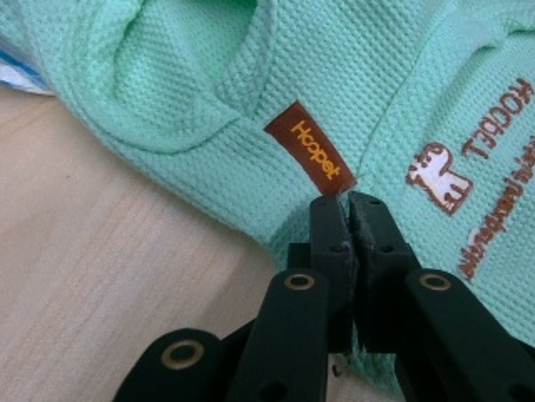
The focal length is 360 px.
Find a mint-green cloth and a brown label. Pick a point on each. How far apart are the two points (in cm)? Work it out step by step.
Mint-green cloth: at (410, 72), depth ≈ 10.9 cm
Brown label: at (293, 129), depth ≈ 9.8 cm
Gap in the image plane ≈ 4.0 cm
Depth gap = 10.9 − 9.8 = 1.1 cm
Straight-line distance = √(gap in the image plane² + depth gap²) = √(4.0² + 1.1²) = 4.1 cm
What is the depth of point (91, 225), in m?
0.104
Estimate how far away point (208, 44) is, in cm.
10.6
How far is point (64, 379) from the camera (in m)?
0.091
